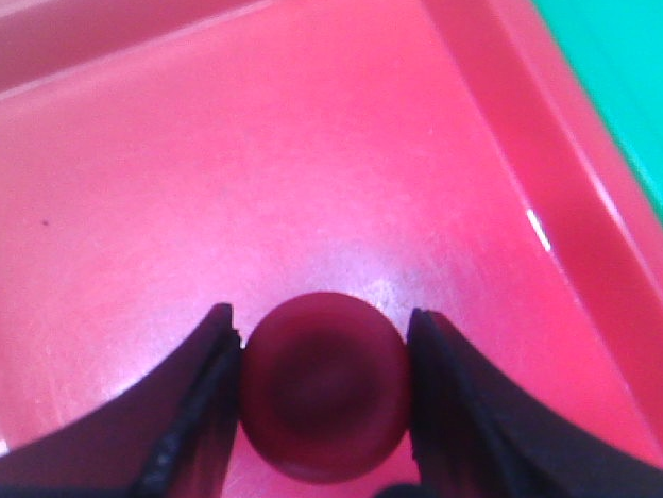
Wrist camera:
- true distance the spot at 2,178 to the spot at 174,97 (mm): 71
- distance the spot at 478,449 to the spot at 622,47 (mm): 192
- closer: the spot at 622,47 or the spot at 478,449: spot at 478,449
